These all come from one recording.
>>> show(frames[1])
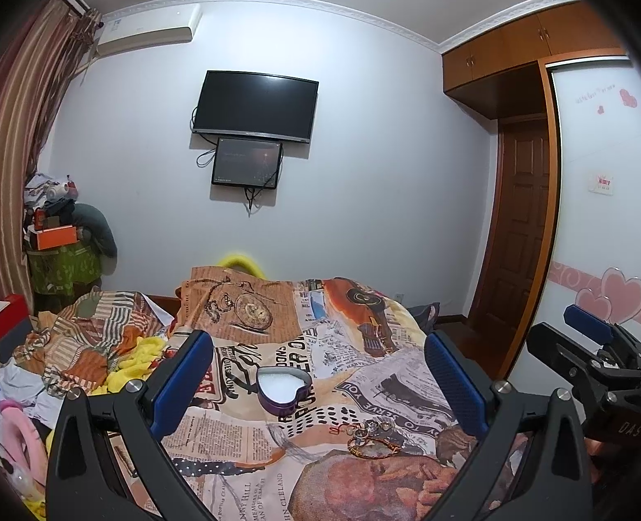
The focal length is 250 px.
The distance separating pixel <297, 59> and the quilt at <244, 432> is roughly 6 feet.
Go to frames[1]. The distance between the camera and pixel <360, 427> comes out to 1 foot.
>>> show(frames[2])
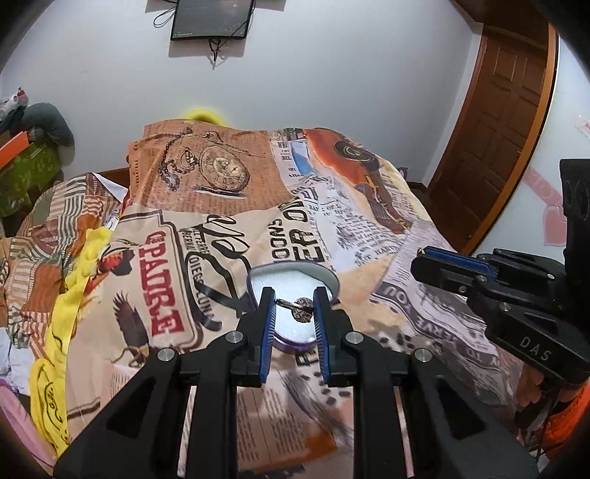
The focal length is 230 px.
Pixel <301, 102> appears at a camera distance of 4 feet.
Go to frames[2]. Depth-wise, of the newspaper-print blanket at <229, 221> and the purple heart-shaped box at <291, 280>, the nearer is the purple heart-shaped box.
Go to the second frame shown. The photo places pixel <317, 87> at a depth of 4 feet.
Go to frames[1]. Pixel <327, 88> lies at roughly 5 feet from the camera.
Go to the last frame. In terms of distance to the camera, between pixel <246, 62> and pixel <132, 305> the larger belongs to pixel <246, 62>.
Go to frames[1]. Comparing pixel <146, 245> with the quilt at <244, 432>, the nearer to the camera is the quilt at <244, 432>.
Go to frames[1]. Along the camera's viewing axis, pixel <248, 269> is 5 feet out.
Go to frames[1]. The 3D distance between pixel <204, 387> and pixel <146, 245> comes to 5 feet.
